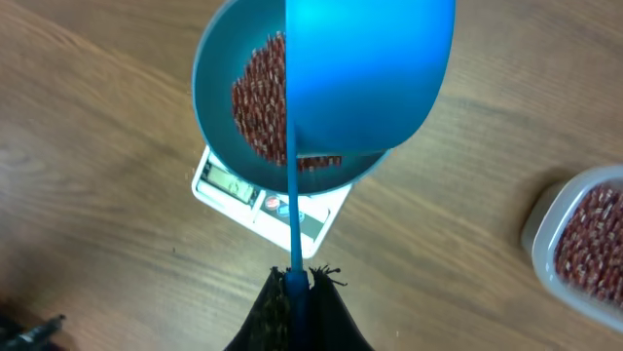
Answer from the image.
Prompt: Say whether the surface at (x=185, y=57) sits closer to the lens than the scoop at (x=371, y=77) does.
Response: no

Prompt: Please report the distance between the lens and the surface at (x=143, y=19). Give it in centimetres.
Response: 35.7

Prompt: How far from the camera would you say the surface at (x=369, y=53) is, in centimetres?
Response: 8.0

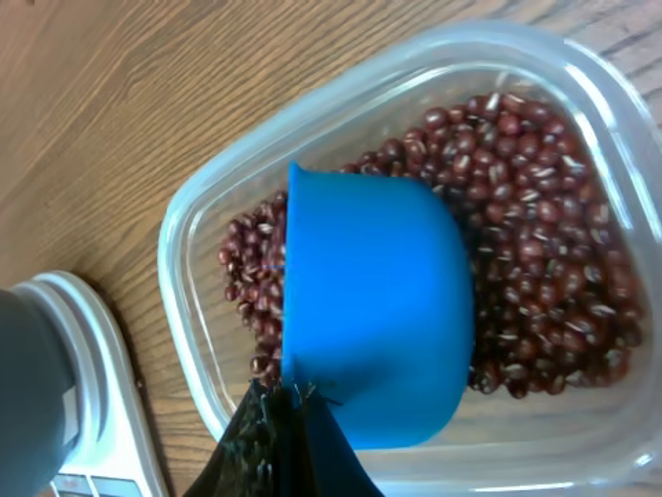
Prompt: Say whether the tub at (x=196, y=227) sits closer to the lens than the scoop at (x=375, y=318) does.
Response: no

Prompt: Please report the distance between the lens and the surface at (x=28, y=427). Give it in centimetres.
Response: 24.6

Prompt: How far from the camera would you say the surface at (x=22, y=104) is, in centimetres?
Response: 36.0

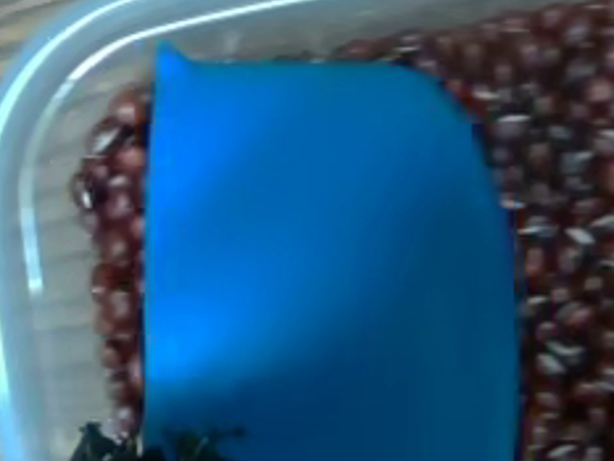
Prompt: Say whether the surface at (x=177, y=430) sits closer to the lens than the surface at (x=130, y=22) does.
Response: yes

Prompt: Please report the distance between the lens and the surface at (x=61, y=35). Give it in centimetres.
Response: 13.5

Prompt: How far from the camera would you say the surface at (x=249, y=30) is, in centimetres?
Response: 15.3

